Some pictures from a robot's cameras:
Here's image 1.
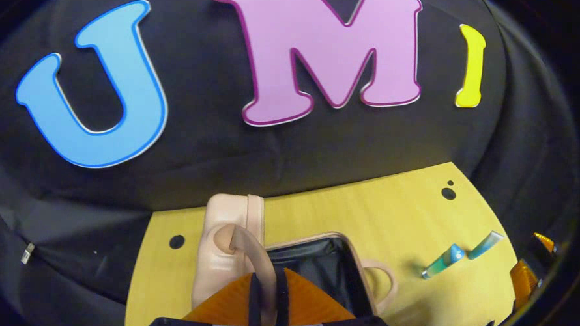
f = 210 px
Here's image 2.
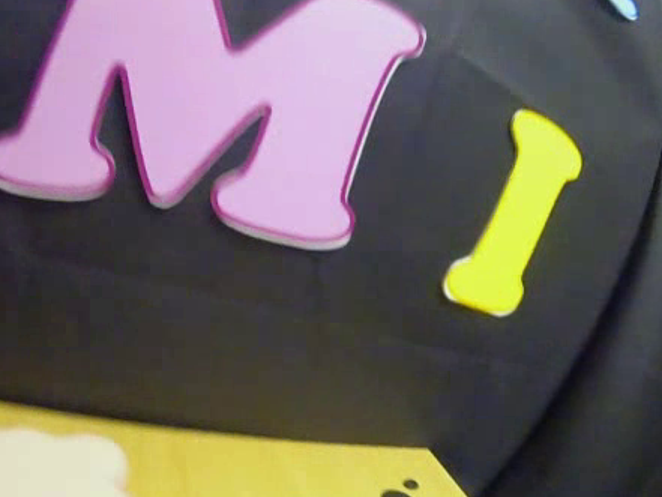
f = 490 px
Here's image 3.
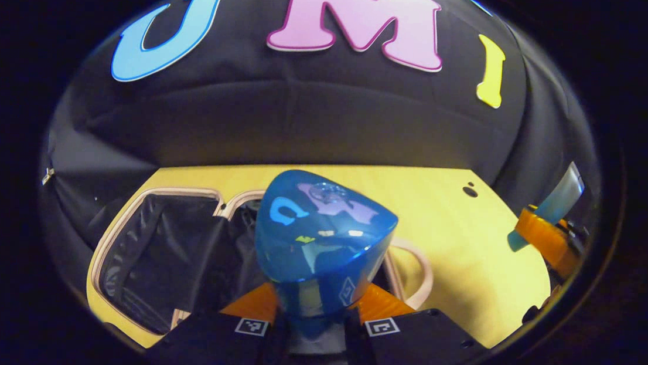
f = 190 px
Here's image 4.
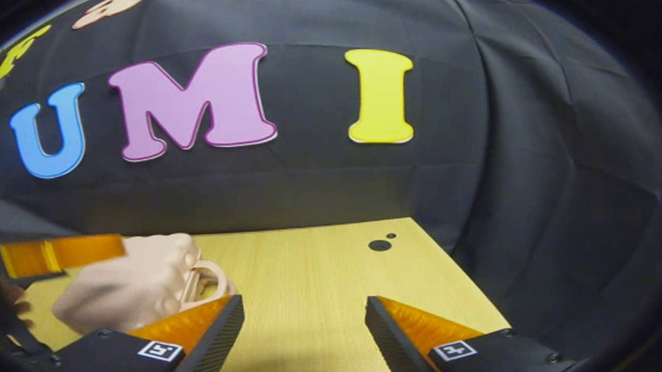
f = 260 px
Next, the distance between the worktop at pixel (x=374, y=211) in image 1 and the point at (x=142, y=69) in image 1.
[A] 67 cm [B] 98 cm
[A] 67 cm
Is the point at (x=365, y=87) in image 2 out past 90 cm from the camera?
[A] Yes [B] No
[B] No
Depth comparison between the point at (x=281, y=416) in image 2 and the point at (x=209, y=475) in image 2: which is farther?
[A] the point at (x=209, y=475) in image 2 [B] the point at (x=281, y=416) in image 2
[B] the point at (x=281, y=416) in image 2
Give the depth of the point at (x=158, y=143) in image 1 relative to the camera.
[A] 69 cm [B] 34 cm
[B] 34 cm
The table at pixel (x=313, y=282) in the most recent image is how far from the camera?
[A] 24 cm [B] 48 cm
[B] 48 cm
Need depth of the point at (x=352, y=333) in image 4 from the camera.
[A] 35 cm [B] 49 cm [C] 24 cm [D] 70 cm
[A] 35 cm
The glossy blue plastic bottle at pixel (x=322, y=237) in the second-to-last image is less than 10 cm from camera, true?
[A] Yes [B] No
[A] Yes
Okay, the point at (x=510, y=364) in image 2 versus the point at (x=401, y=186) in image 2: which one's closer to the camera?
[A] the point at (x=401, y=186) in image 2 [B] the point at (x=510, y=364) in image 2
[A] the point at (x=401, y=186) in image 2
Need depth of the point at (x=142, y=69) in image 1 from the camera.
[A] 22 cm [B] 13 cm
[A] 22 cm
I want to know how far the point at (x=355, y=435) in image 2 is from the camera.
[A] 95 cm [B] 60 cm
[B] 60 cm
